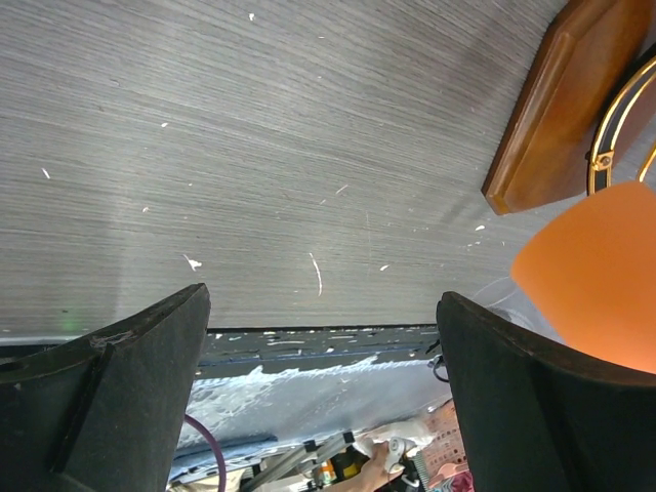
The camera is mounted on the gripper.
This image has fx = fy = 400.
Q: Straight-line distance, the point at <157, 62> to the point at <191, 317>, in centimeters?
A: 13.0 cm or so.
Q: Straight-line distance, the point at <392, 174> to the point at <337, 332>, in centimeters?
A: 26.1 cm or so.
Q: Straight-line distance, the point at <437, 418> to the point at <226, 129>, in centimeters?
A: 109.4 cm or so.
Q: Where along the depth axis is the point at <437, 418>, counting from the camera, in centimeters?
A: About 110.8 cm.
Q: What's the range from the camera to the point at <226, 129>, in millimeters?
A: Around 228 mm.
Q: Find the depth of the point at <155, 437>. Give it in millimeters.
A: Roughly 103 mm.
